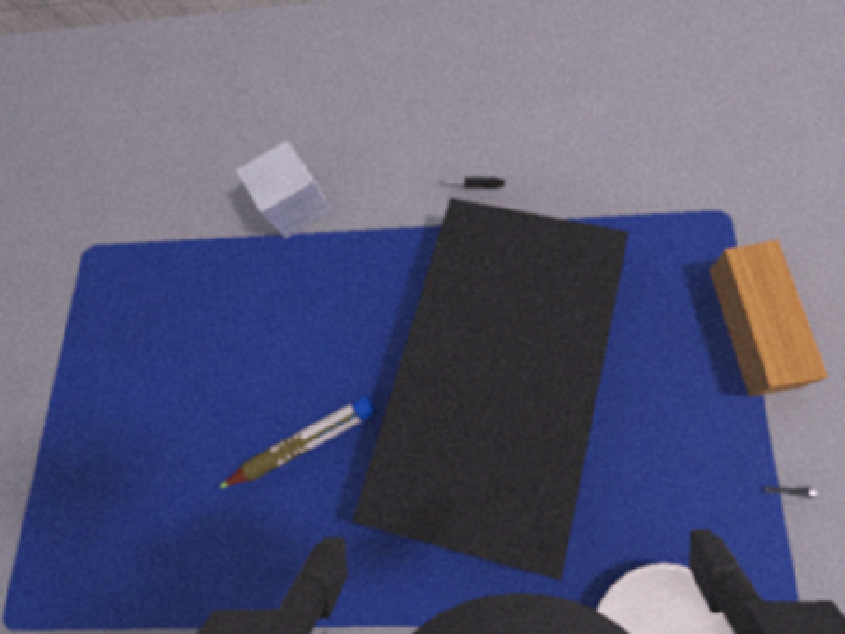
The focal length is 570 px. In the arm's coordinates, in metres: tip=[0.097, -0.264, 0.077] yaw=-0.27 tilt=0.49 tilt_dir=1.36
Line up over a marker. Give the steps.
Marker: at (301, 442)
Going straight down, the gripper lands at: (525, 526)
Error right in the picture ≈ -0.147 m
Error up in the picture ≈ 0.054 m
Picture right, in the arm's axes = (cos(yaw), sin(yaw)) = (cos(-0.27), sin(-0.27)) = (0.964, -0.267)
Picture up, in the arm's axes = (-sin(yaw), cos(yaw)) = (0.267, 0.964)
Move = error right × picture right + error up × picture up = -0.147 × (0.964, -0.267) + 0.054 × (0.267, 0.964) = (-0.127, 0.091) m
Target = tip + move = (0.097, -0.264) + (-0.127, 0.091) = (-0.030, -0.173) m
Distance to move = √((-0.127)² + 0.091²) = 0.156 m
Lined up before moving (within 0.02 m)? 0.156 ≥ 0.02, so no
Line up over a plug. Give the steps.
Plug: at (477, 182)
Going straight down, the gripper lands at: (525, 526)
Error right in the picture ≈ -0.026 m
Error up in the picture ≈ 0.248 m
Picture right, in the arm's axes = (cos(yaw), sin(yaw)) = (cos(-0.27), sin(-0.27)) = (0.964, -0.267)
Picture up, in the arm's axes = (-sin(yaw), cos(yaw)) = (0.267, 0.964)
Move = error right × picture right + error up × picture up = -0.026 × (0.964, -0.267) + 0.248 × (0.267, 0.964) = (0.041, 0.246) m
Target = tip + move = (0.097, -0.264) + (0.041, 0.246) = (0.138, -0.018) m
Distance to move = √(0.041² + 0.246²) = 0.249 m
Lined up before moving (within 0.02 m)? 0.249 ≥ 0.02, so no
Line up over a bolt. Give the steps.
Bolt: at (806, 492)
Going straight down, the gripper lands at: (525, 526)
Error right in the picture ≈ 0.176 m
Error up in the picture ≈ 0.015 m
Picture right, in the arm's axes = (cos(yaw), sin(yaw)) = (cos(-0.27), sin(-0.27)) = (0.964, -0.267)
Picture up, in the arm's axes = (-sin(yaw), cos(yaw)) = (0.267, 0.964)
Move = error right × picture right + error up × picture up = 0.176 × (0.964, -0.267) + 0.015 × (0.267, 0.964) = (0.174, -0.033) m
Target = tip + move = (0.097, -0.264) + (0.174, -0.033) = (0.271, -0.297) m
Distance to move = √(0.174² + (-0.033)²) = 0.177 m
Lined up before moving (within 0.02 m)? 0.177 ≥ 0.02, so no
